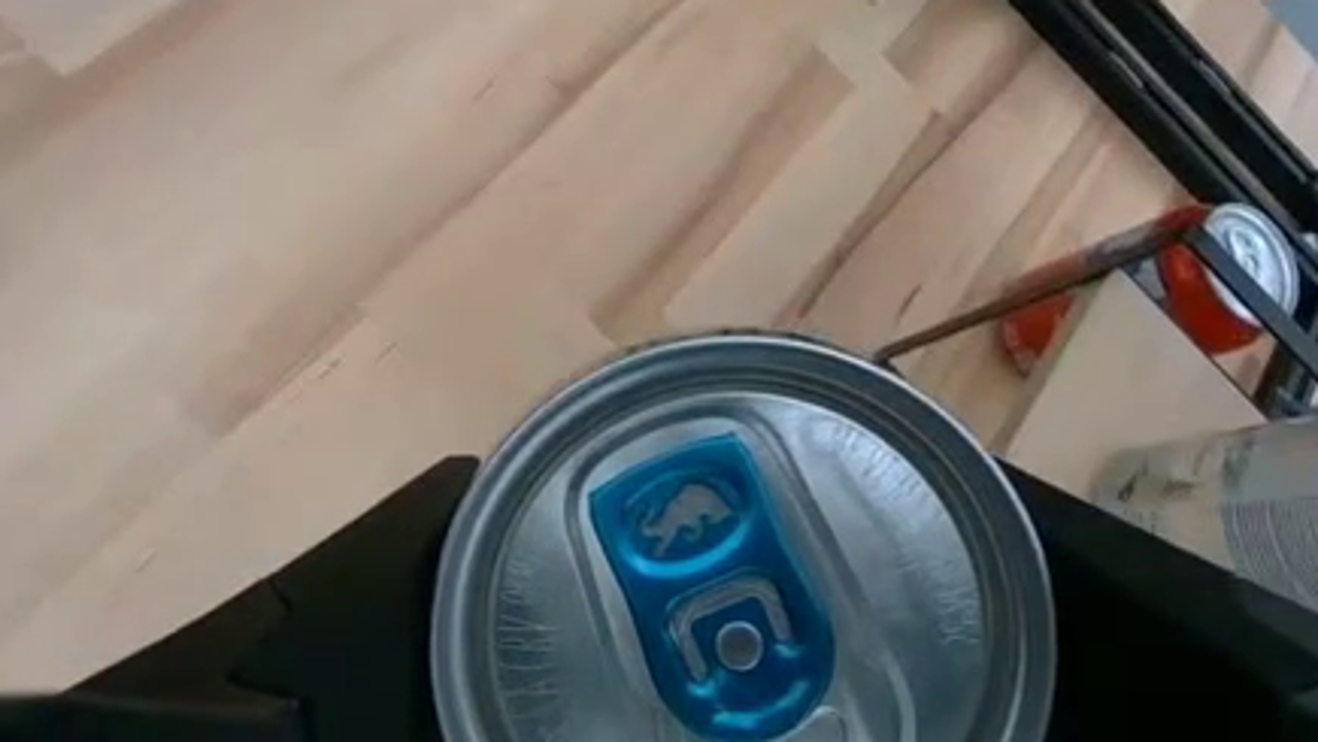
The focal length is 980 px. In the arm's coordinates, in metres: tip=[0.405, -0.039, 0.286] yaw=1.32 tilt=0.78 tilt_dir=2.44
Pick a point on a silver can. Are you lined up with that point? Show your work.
Silver can: at (746, 601)
Going straight down, the gripper lands at: (728, 489)
Error right in the image ≈ -0.013 m
Error up in the image ≈ -0.014 m
Image right, in the arm's axes = (cos(yaw), sin(yaw)) = (cos(1.32), sin(1.32)) = (0.248, 0.969)
Image up, in the arm's axes = (-sin(yaw), cos(yaw)) = (-0.969, 0.248)
Move = error right · image right + error up · image up = -0.013 · (0.248, 0.969) + (-0.014) · (-0.969, 0.248) = (0.010, -0.016) m
New position = tip + move = (0.405, -0.039) + (0.010, -0.016) = (0.415, -0.055) m
Distance to move = √(0.010² + (-0.016)²) = 0.019 m
Lined up (within 0.02 m)? 0.019 < 0.02, so yes
